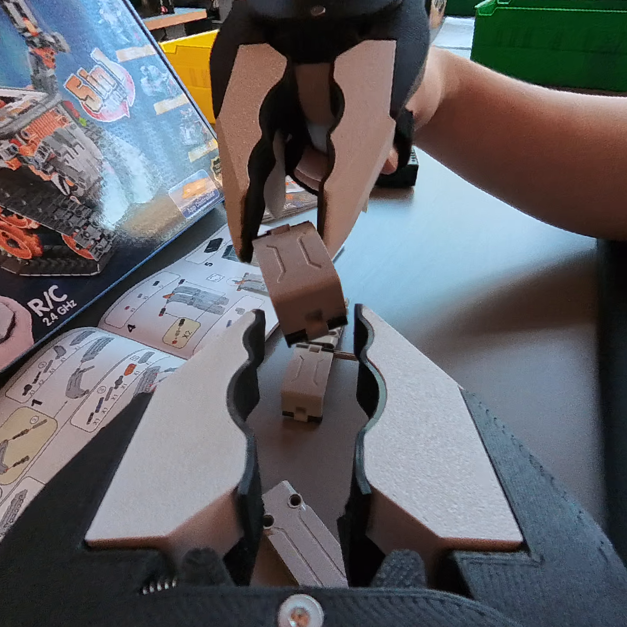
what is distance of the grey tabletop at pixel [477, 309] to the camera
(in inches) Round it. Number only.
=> 12
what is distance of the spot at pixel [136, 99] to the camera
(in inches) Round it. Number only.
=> 13
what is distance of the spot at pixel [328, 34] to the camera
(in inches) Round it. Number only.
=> 7
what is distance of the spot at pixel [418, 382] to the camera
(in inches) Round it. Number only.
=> 4
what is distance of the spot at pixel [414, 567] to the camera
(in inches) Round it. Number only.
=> 2
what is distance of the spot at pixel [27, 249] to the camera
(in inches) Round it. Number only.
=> 10
